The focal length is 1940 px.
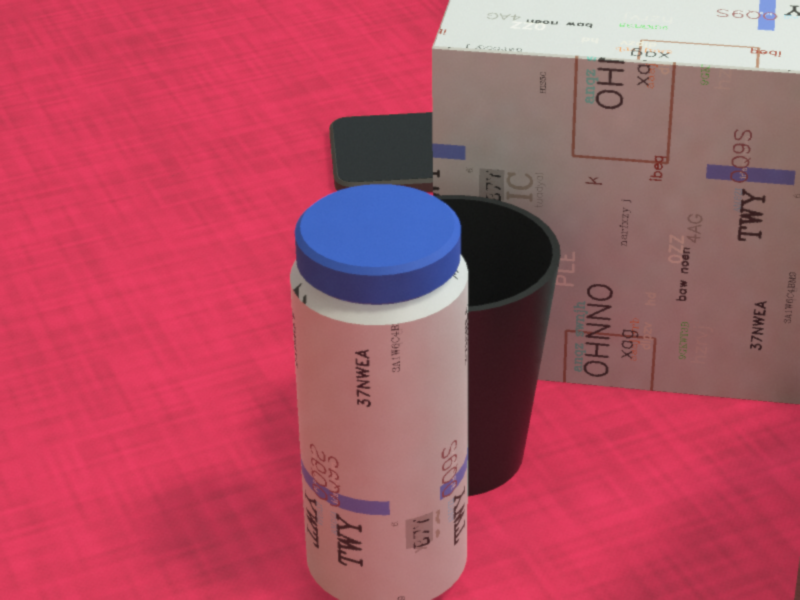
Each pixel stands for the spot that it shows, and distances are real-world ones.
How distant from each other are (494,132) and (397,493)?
165 millimetres

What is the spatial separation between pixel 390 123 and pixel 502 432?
29.1cm

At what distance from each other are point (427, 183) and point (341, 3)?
0.726ft

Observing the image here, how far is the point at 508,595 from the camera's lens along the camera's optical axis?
0.723 meters

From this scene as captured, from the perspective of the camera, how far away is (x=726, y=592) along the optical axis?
723 mm

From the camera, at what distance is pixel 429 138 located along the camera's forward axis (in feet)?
3.246

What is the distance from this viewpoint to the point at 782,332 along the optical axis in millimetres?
796

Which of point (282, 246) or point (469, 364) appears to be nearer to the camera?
point (469, 364)

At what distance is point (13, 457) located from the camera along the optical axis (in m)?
0.796

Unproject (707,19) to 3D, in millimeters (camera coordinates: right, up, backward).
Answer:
(121, 111, -766)

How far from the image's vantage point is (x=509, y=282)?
2.545 ft

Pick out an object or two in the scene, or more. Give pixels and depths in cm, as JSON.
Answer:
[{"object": "jar", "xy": [382, 392], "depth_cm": 65.3}]

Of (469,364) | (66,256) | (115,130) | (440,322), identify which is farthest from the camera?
(115,130)

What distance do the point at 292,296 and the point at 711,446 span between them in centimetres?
22.1

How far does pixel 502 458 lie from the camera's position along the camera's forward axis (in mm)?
765

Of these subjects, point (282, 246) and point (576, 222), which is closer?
point (576, 222)

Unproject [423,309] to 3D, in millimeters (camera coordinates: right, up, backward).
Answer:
(8, -3, -641)

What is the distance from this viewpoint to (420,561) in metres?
0.700
